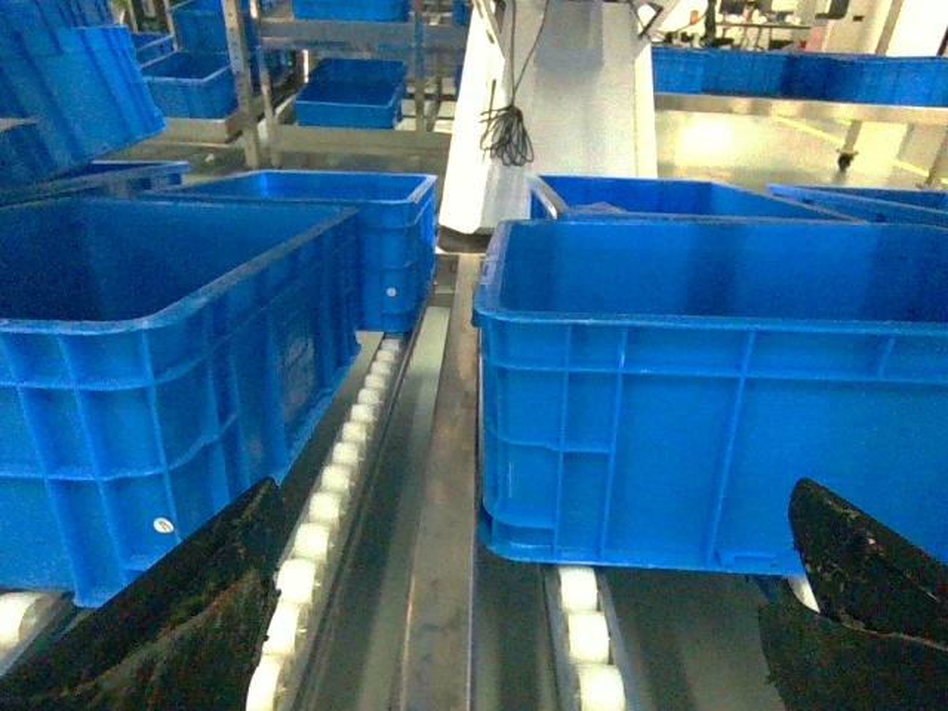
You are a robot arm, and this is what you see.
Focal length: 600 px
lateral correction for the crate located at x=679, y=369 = right
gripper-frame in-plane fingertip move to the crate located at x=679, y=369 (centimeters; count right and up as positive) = [9.2, -8.9]
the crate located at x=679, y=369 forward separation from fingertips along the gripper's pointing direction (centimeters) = 19.3
